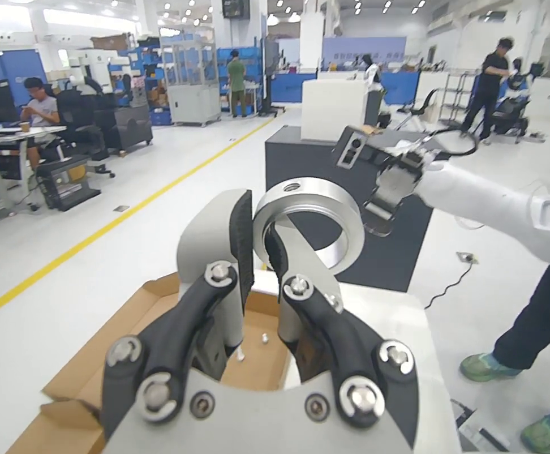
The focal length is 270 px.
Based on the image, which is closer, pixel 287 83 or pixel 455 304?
pixel 455 304

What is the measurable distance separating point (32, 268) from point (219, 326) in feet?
7.856

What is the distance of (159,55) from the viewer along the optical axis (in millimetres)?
5852

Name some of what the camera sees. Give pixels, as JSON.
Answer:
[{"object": "metal ring", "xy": [309, 223]}]

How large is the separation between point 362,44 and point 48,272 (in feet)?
23.441

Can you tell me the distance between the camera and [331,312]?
0.082m

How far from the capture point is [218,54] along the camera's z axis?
18.839 feet

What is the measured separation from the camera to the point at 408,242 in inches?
48.94

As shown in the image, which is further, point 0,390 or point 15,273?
point 15,273

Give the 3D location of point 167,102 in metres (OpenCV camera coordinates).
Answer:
(-2.480, -2.892, 5.982)

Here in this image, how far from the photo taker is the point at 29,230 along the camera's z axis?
217.0 cm

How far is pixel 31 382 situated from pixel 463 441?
69.57 inches

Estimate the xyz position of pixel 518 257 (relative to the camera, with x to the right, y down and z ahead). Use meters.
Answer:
(1.747, 0.222, 1.950)

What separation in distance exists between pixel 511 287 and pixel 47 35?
8.720m

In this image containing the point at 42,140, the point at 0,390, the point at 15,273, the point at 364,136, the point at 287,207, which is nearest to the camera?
the point at 287,207

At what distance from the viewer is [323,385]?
6.6 centimetres

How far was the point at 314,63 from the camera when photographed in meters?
6.404

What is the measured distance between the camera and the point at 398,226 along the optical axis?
1.218m
